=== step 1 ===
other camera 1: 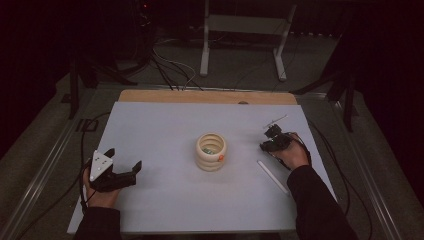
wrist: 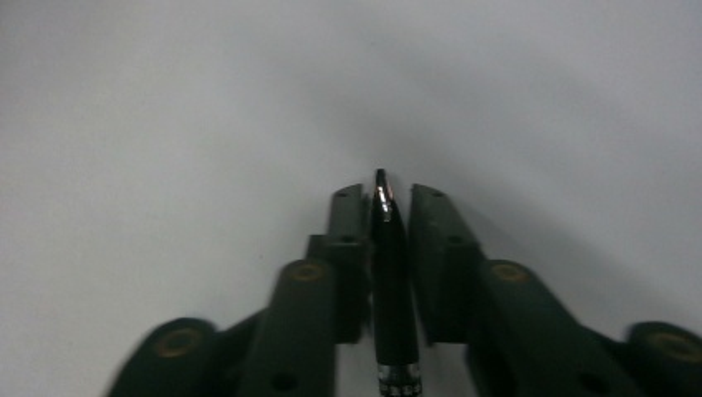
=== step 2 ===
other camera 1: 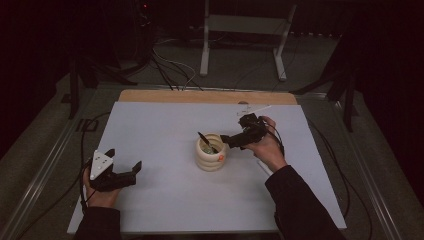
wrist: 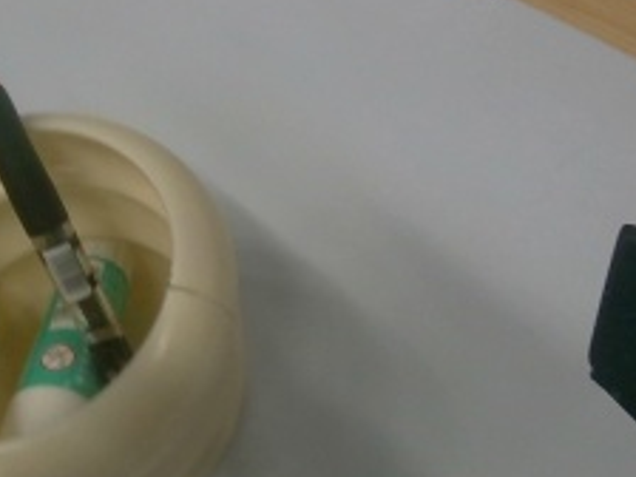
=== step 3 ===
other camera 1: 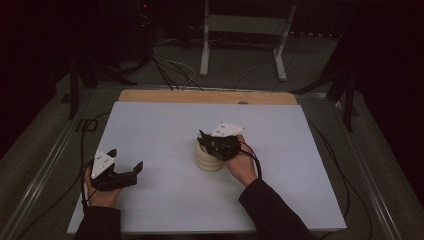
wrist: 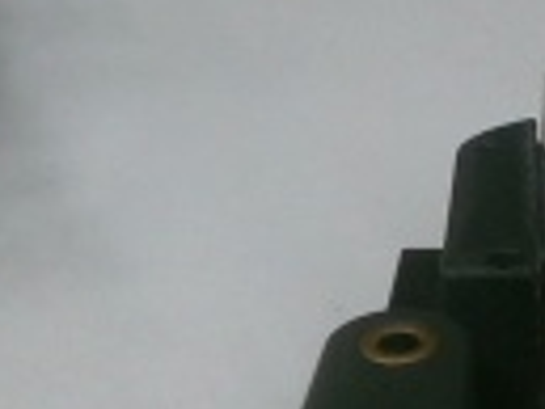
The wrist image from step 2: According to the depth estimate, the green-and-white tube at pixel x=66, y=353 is 7 inches from the camera.
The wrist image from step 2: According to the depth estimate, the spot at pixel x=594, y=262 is 10 inches from the camera.
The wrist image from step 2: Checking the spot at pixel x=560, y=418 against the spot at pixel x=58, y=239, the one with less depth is the spot at pixel x=58, y=239.
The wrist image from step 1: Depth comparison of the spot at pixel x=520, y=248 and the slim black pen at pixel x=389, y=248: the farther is the spot at pixel x=520, y=248.
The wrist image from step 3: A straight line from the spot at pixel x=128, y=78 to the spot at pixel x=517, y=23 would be 5 inches long.
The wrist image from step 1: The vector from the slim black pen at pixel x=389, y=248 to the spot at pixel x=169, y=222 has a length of 3 inches.
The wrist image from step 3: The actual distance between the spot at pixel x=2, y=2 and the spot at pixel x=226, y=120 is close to 4 inches.
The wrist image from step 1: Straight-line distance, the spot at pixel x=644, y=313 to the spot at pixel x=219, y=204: 5 inches.
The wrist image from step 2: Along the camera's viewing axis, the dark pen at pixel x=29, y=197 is 6 inches out.
